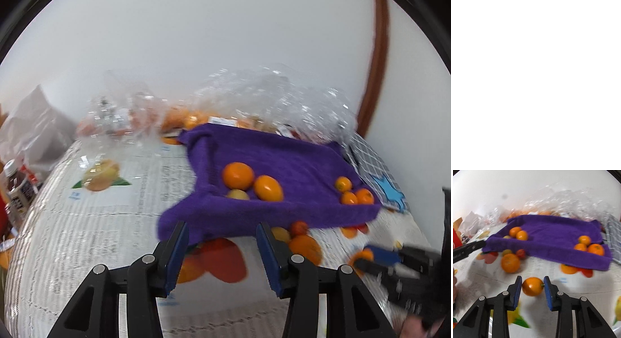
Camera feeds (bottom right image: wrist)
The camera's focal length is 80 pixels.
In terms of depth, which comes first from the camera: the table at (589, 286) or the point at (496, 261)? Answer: the table at (589, 286)
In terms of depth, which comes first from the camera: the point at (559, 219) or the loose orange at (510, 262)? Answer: the loose orange at (510, 262)
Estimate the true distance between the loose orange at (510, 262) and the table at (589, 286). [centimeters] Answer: approx. 16.4 centimeters
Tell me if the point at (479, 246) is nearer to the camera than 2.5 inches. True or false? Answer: false
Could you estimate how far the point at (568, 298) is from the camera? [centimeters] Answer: approx. 6.6 centimeters
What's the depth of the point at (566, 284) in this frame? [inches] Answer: approx. 5.3 inches
